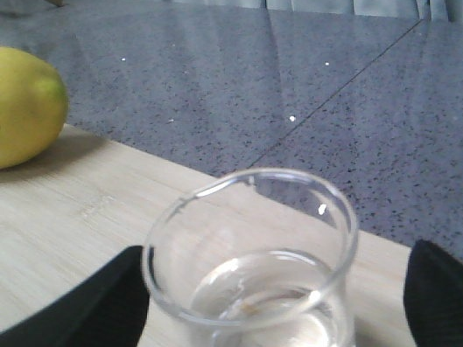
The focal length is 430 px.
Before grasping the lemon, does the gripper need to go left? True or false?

True

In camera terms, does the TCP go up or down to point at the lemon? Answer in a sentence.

Shift up.

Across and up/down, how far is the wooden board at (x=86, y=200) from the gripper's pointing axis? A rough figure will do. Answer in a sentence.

Move 97 millimeters left and 25 millimeters down.

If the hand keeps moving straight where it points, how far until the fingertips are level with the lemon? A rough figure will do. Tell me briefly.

123 millimeters from the fingertips.

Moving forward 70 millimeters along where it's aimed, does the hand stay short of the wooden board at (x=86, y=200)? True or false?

True

